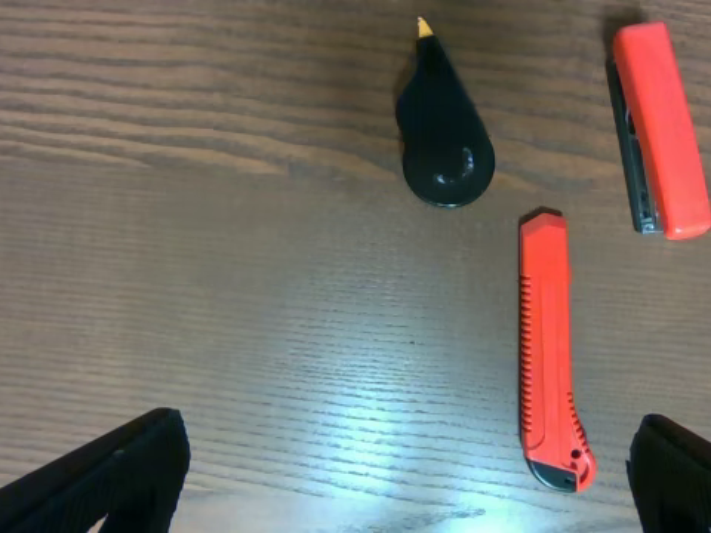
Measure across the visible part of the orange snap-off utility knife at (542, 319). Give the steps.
Actual span ≈ 14.5 cm
Edge pixels: (530, 219), (564, 490)
Span in pixels = sqrt((564 - 530)^2 + (490 - 219)^2) = 273 px
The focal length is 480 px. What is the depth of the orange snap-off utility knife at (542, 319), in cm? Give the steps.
Depth = focal length * actual span / span in pixels = 480 * 14.5 / 273 = 25.5 cm
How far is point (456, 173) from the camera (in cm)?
24.1
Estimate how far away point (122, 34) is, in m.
0.259
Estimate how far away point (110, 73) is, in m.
0.260
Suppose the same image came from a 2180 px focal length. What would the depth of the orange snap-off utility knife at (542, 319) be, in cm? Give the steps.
Depth = focal length * actual span / span in pixels = 2180 * 14.5 / 273 = 115.8 cm
